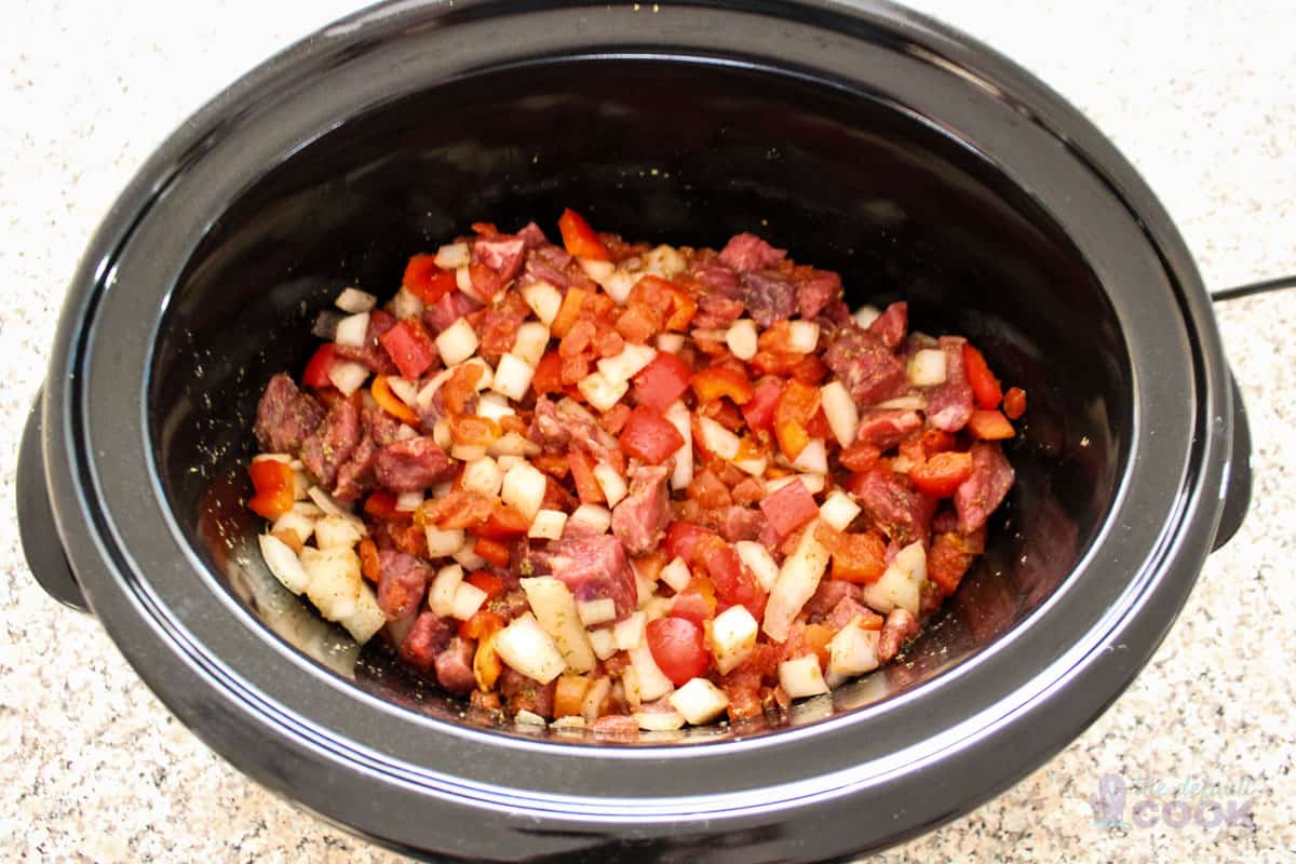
Q1. What's the end-to-end length of the raw meat and vegetable mixture at (630, 475)? No need to be exact. Don't use digits.
A1. Twenty-five centimetres

Q2. Range to the diced onion at (795, 584)? No need to be exact. Don't use digits.
A2. Sixty centimetres

Q3. How far away does the slow cooker handle at (43, 521) sit from the point where this was shot? No need to be exact. Don't use digits.
A3. Fifty-four centimetres

